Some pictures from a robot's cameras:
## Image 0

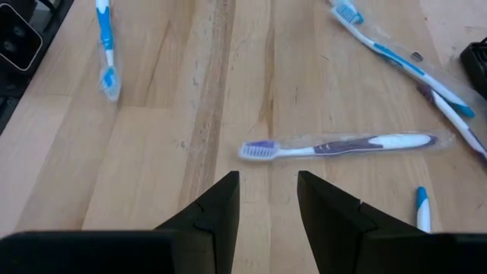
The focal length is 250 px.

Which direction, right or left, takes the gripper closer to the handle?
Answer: Right
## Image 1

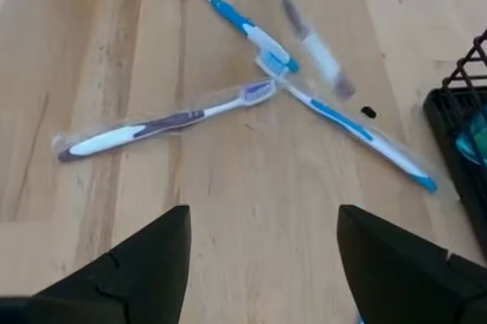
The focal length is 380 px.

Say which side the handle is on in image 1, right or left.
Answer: Left
